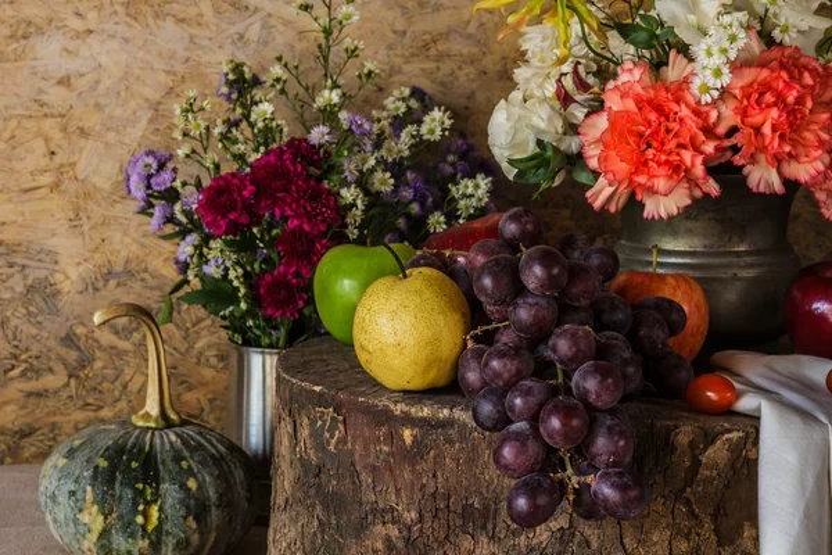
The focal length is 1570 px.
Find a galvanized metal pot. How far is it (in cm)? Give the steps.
Pixel: (724, 255)
Edges: (631, 201), (784, 293)
Apparent size = √((784 - 631)² + (293 - 201)²) = 179 px
Actual size ≈ 12.2 cm
Distance = focal length × actual size / apparent size = 1570 × 12.2 / 179 = 107.0 cm
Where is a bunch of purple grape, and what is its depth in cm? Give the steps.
Pixel: (560, 369)
Edges: (530, 211), (583, 516)
Apparent size = √((583 - 530)² + (516 - 211)²) = 310 px
Actual size ≈ 17.6 cm
Distance = focal length × actual size / apparent size = 1570 × 17.6 / 310 = 89.1 cm
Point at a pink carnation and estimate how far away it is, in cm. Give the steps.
Pixel: (652, 140)
Edges: (646, 217), (673, 52)
Apparent size = √((673 - 646)² + (217 - 52)²) = 167 px
Actual size ≈ 10.5 cm
Distance = focal length × actual size / apparent size = 1570 × 10.5 / 167 = 98.7 cm
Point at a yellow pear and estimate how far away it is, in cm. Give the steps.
Pixel: (411, 329)
Edges: (390, 389), (434, 269)
Apparent size = √((434 - 390)² + (389 - 269)²) = 128 px
Actual size ≈ 7.7 cm
Distance = focal length × actual size / apparent size = 1570 × 7.7 / 128 = 94.4 cm
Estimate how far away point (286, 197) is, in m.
1.13
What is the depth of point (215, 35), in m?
1.33
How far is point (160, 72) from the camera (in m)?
1.34
